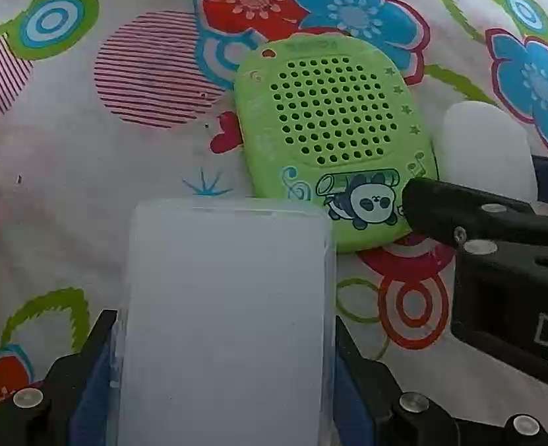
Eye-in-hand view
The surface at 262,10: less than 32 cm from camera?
yep
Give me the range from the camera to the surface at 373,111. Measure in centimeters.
15.3 cm
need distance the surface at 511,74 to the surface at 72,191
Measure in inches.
8.7 in
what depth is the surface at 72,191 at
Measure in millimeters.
138 mm
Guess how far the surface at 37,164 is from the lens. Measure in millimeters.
139 mm
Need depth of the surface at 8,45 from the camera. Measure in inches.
6.0 in
